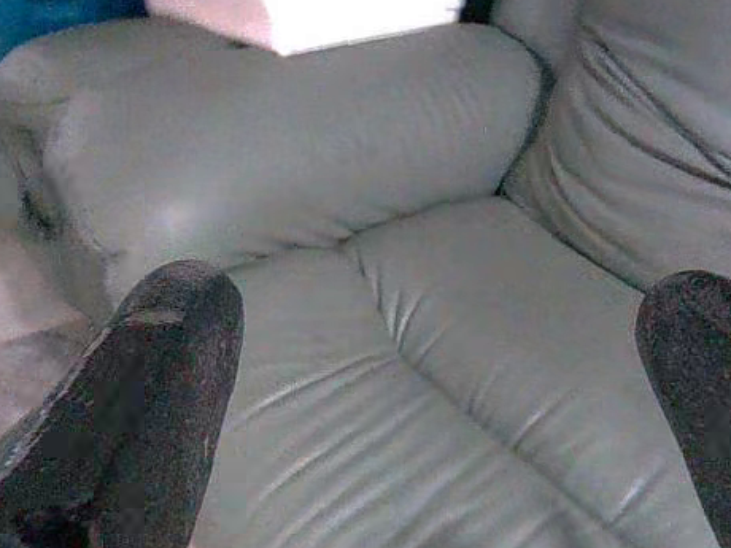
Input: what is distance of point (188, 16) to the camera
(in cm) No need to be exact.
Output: Approximately 83 cm.
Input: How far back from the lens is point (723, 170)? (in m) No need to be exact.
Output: Point (723, 170) sits about 0.62 m away.
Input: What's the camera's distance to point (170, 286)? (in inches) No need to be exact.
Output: Estimated at 4 in.
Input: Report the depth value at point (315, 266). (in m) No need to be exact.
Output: Roughly 0.65 m.
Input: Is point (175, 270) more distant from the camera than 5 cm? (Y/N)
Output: Y
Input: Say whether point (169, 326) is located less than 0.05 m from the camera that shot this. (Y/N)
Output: N
